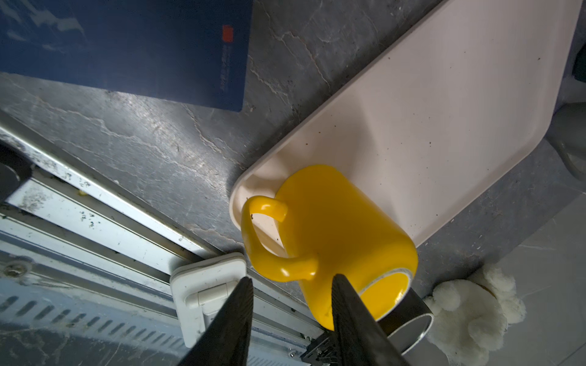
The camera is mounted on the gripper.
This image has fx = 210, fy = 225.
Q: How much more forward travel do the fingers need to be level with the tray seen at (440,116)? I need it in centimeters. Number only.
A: 16.0
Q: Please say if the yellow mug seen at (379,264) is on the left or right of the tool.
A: right
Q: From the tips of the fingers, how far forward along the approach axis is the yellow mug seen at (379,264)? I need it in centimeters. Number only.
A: 1.9
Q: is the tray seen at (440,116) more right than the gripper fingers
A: Yes
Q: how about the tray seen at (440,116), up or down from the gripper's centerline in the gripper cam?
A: up
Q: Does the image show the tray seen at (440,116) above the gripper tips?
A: Yes
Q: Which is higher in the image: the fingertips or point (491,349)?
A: The fingertips
